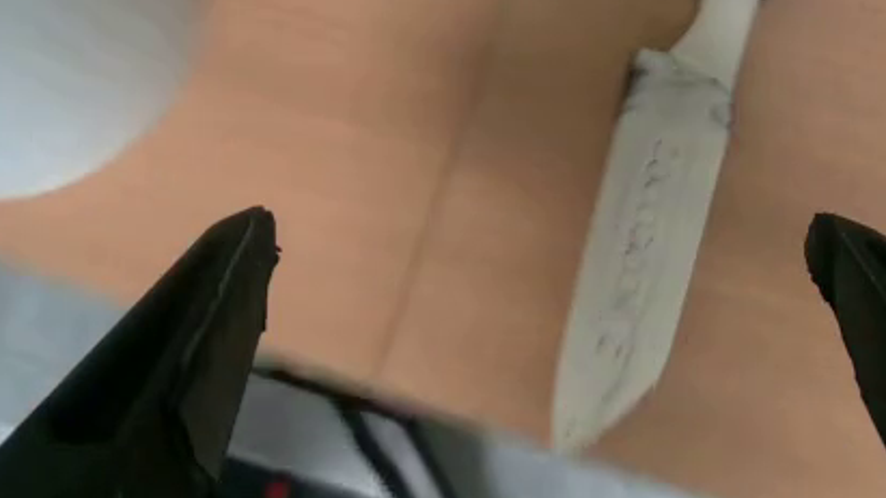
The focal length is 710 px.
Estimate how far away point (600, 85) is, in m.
0.314
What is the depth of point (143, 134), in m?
0.317
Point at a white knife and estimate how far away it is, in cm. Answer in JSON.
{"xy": [677, 108], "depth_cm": 29.9}
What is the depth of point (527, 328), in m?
0.299
